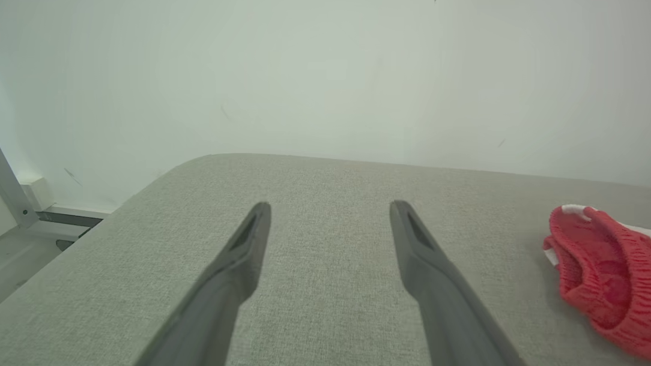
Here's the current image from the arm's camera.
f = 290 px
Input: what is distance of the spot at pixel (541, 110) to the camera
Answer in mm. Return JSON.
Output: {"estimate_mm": 558}
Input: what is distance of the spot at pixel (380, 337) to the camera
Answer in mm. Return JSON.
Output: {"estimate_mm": 198}
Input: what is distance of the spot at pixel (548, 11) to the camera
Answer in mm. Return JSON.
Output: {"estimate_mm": 493}
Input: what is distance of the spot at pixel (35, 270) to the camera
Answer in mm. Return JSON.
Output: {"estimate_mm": 712}
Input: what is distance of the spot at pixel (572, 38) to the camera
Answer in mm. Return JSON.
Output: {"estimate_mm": 503}
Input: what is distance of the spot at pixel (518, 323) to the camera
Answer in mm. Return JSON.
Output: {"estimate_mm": 205}
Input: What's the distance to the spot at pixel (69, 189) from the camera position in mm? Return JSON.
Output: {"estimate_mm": 770}
